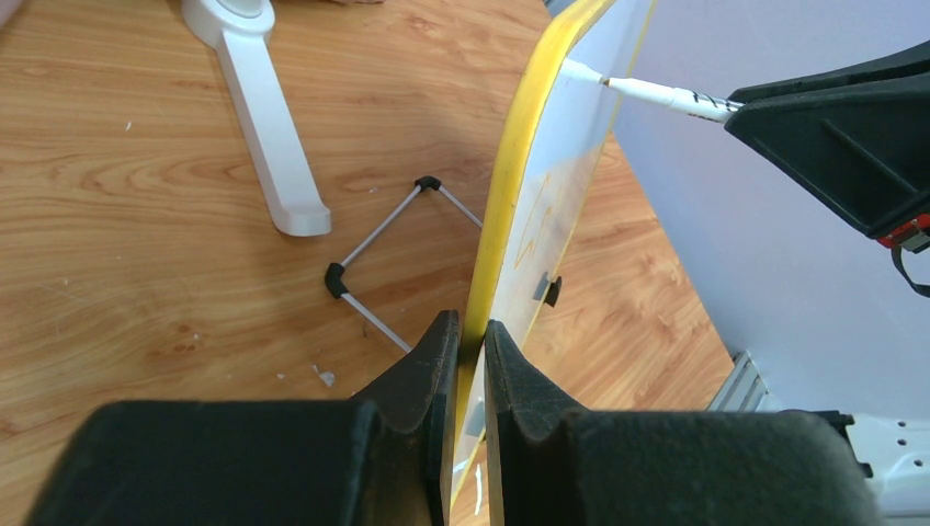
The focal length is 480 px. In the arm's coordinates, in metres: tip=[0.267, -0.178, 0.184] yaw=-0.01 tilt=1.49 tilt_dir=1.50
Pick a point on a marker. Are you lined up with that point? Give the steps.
Marker: at (712, 109)
Where the gripper would land if it went straight down: (280, 435)
Gap right in the picture ~ 0.080 m
Gap up in the picture ~ 0.107 m
Picture right, in the arm's axes = (cos(yaw), sin(yaw)) = (cos(-0.01), sin(-0.01)) = (1.000, -0.010)
Picture up, in the arm's axes = (-sin(yaw), cos(yaw)) = (0.010, 1.000)
Move = gap right * picture right + gap up * picture up = 0.080 * (1.000, -0.010) + 0.107 * (0.010, 1.000) = (0.081, 0.106) m
New position = tip + move = (0.267, -0.178) + (0.081, 0.106) = (0.348, -0.072) m
Distance to move = sqrt(0.081**2 + 0.106**2) = 0.133 m
Lined up (within 0.02 m)? 0.133 >= 0.02, so no
